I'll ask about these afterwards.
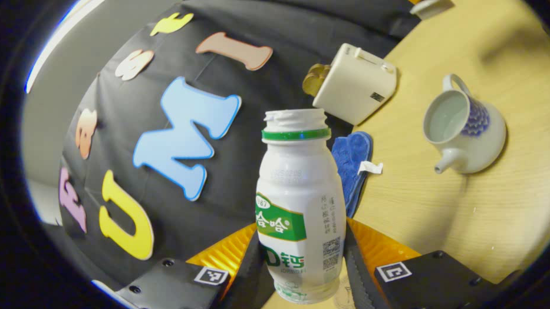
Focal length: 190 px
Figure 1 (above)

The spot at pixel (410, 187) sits 0.226 m from the camera.
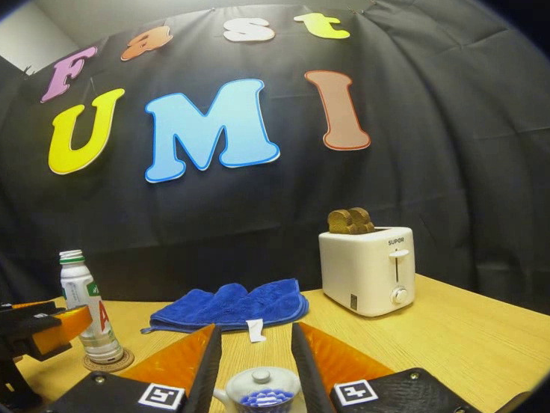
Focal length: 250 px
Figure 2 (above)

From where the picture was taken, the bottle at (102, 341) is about 0.209 m away.
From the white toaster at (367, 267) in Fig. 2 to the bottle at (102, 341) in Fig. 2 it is 0.419 m.
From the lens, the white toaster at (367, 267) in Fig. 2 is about 0.353 m away.
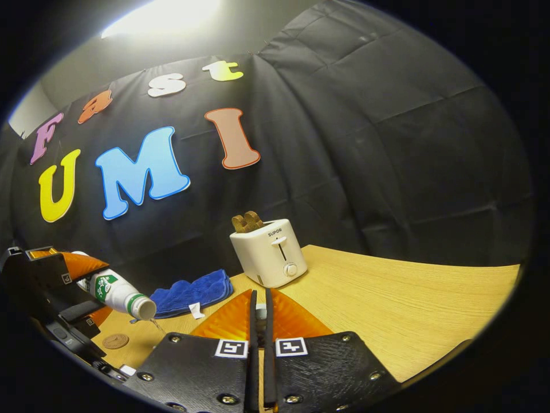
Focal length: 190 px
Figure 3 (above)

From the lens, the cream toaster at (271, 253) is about 0.383 m away.
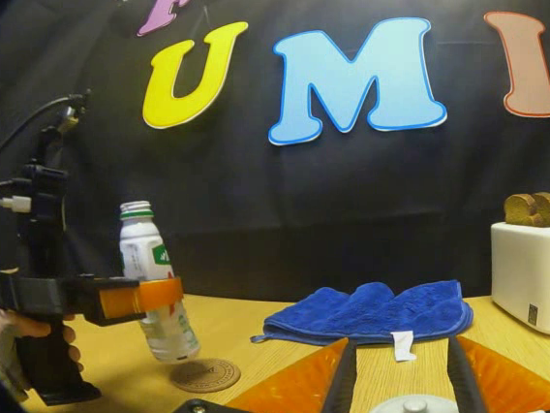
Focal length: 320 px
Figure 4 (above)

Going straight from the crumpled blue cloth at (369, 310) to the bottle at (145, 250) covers 0.316 m.
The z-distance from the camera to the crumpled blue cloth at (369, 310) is 0.411 m.
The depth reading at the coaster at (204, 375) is 0.319 m.
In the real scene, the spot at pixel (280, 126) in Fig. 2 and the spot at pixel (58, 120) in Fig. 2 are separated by 0.837 m, point to point.
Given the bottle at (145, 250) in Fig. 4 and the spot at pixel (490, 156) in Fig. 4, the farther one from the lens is the spot at pixel (490, 156) in Fig. 4.
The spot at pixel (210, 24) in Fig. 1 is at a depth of 0.671 m.
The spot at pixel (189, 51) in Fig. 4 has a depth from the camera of 0.787 m.
